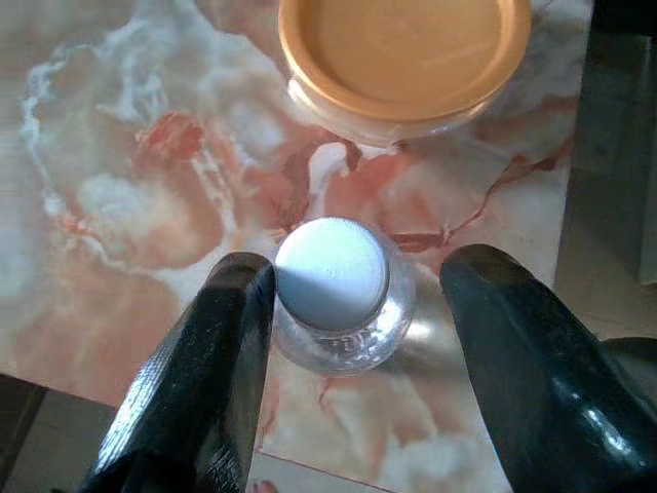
From the viewpoint of this photo, the spot at pixel (x=373, y=130) is 21.2 centimetres away.
From the lens, the spot at pixel (x=186, y=173) is about 25.7 centimetres away.
The distance from the camera to the spot at pixel (x=631, y=65) is 100.1 centimetres.
The nearer to the camera, of the spot at pixel (x=51, y=256) and the spot at pixel (x=431, y=19), is the spot at pixel (x=431, y=19).
In camera coordinates, the spot at pixel (x=239, y=220) has a depth of 25.0 centimetres.
The straight-line distance between the spot at pixel (x=431, y=19) and the spot at pixel (x=631, y=65) is 108.4 centimetres.
The distance between the lens and the spot at pixel (x=369, y=389) is 22.7 centimetres.
The spot at pixel (x=369, y=389) and the spot at pixel (x=51, y=256) sit about 20.4 centimetres from each other.
